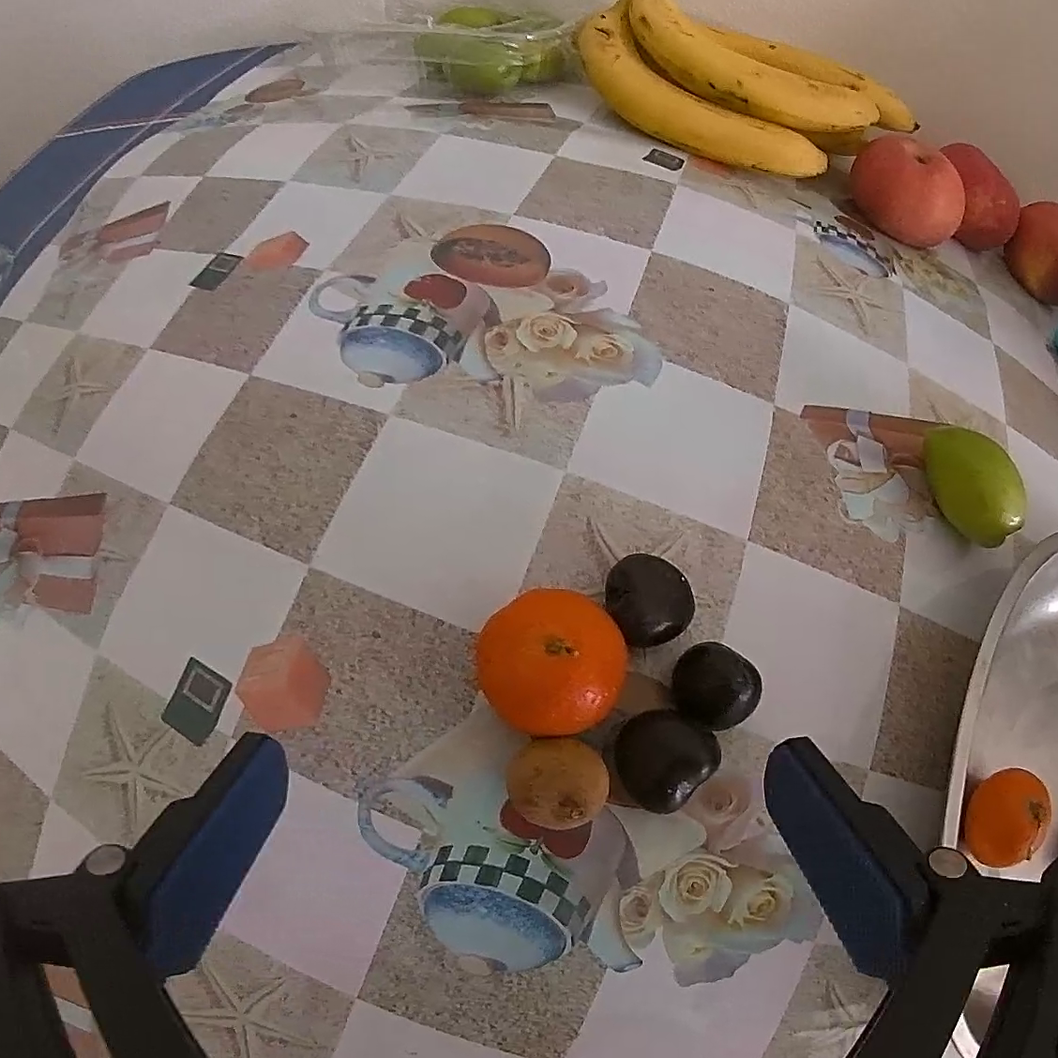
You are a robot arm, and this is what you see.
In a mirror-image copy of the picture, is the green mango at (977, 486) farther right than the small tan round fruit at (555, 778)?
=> No.
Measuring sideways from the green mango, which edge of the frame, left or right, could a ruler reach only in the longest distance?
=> Left.
